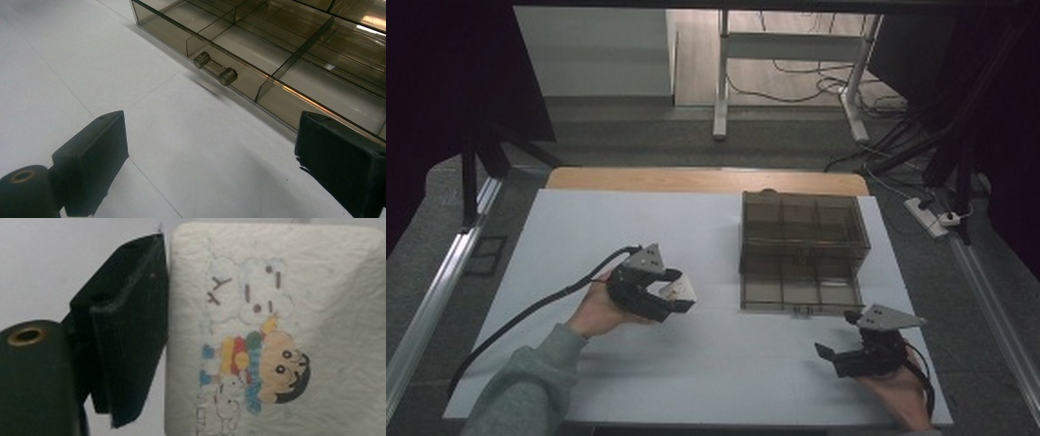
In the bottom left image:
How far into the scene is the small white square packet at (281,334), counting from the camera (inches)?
About 3.4 inches

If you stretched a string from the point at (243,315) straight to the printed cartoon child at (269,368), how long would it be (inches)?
About 0.5 inches

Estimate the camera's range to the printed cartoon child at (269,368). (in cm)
About 8.7 centimetres

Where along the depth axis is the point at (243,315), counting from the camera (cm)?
About 8.8 centimetres

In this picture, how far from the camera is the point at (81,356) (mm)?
About 74 millimetres

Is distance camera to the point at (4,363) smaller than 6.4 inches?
Yes

